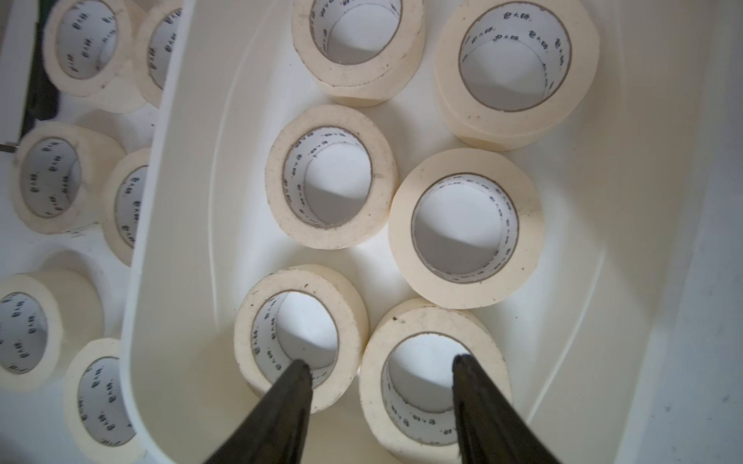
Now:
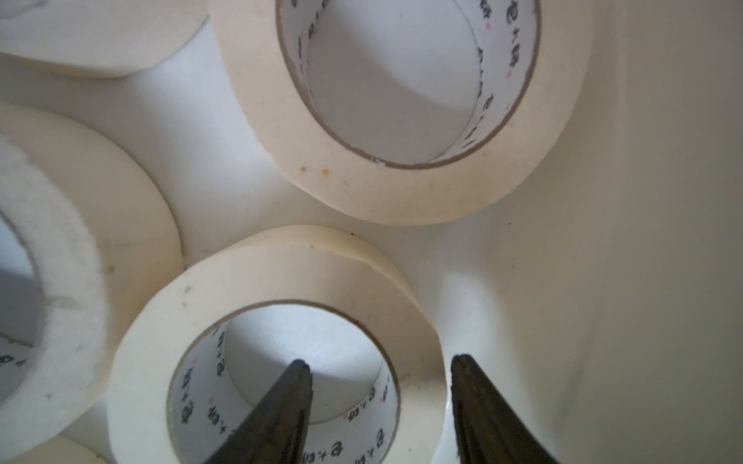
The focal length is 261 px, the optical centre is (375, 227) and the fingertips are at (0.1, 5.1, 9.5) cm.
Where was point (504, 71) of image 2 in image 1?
[558, 69]
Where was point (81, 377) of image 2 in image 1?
[381, 207]
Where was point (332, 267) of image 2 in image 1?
[482, 156]
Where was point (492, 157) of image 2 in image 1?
[555, 101]
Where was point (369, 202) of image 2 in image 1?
[498, 127]
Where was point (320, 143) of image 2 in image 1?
[475, 106]
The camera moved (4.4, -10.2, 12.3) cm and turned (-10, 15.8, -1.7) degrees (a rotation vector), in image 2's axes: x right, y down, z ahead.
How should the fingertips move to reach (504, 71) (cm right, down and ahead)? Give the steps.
Same point in image 1: (558, 69)
Lens distortion: small, but non-square pixels can throw off triangulation
Estimated depth ≈ 10.3 cm
Right of the camera ≈ 5.1 cm
Down from the camera ≈ -5.8 cm
From the fingertips = (right, down, depth) - fingertips = (5.1, -5.8, 10.3) - (0.1, 5.1, 9.5) = (5.0, -10.9, 0.8) cm
If I closed now, would that point be between the fingertips? no
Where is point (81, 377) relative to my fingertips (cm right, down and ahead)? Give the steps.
Same point in image 1: (381, 207)
Lens distortion: small
Without the rotation = (381, 207) rotated by (10, -15.8, 1.7) degrees = (308, 157)
Disparity in x = 308 - 81 = 227 px
Pixels from centre = 308 - 375 = -67 px
Depth = (focal length · move right - pixels from centre · move ahead) / disparity = (261 · 4.4 - (-67) · 12.3) / 227 = (1148.4 - (-824.1)) / 227 = 1972.5 / 227 = 8.7 cm
Right of the camera ≈ -9.8 cm
Down from the camera ≈ 4.7 cm
From the fingertips = (right, down, depth) - fingertips = (-9.8, 4.7, 8.7) - (0.1, 5.1, 9.5) = (-9.9, -0.4, -0.8) cm
If I closed now, would that point be between the fingertips? no
